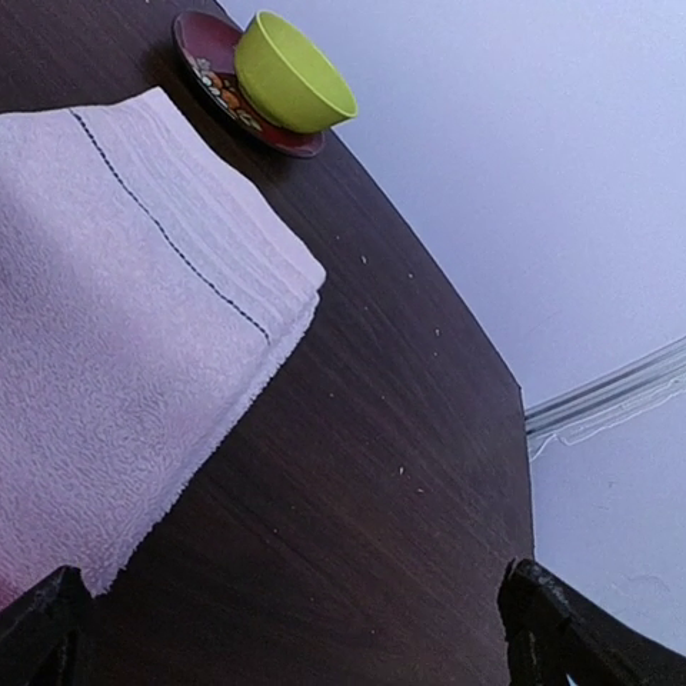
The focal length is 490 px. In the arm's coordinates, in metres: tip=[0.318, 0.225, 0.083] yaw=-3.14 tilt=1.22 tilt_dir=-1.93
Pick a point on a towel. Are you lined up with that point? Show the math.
Towel: pixel (65, 296)
Where the gripper would land if lowered vertically: (134, 612)
Offset right in the picture ~ -0.054 m
Offset up in the picture ~ 0.090 m
Picture right, in the arm's axes = (cos(yaw), sin(yaw)) = (cos(-3.14), sin(-3.14)) = (-1.000, -0.002)
Picture up, in the arm's axes = (-sin(yaw), cos(yaw)) = (0.002, -1.000)
Move = offset right * picture right + offset up * picture up = -0.054 * (-1.000, -0.002) + 0.090 * (0.002, -1.000) = (0.054, -0.090) m
Goal = tip + move = (0.318, 0.225) + (0.054, -0.090) = (0.372, 0.135) m
Length of the move = sqrt(0.054**2 + (-0.090)**2) = 0.105 m
Lined up (within 0.02 m)? 0.105 >= 0.02, so no
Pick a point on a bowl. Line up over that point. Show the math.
Bowl: pixel (287, 77)
Where the gripper would land if lowered vertically: (134, 612)
Offset right in the picture ~ 0.012 m
Offset up in the picture ~ 0.310 m
Picture right, in the arm's axes = (cos(yaw), sin(yaw)) = (cos(-3.14), sin(-3.14)) = (-1.000, -0.002)
Picture up, in the arm's axes = (-sin(yaw), cos(yaw)) = (0.002, -1.000)
Move = offset right * picture right + offset up * picture up = 0.012 * (-1.000, -0.002) + 0.310 * (0.002, -1.000) = (-0.011, -0.310) m
Goal = tip + move = (0.318, 0.225) + (-0.011, -0.310) = (0.307, -0.085) m
Length of the move = sqrt((-0.011)**2 + (-0.310)**2) = 0.310 m
Already lined up (within 0.02 m)? 0.310 >= 0.02, so no
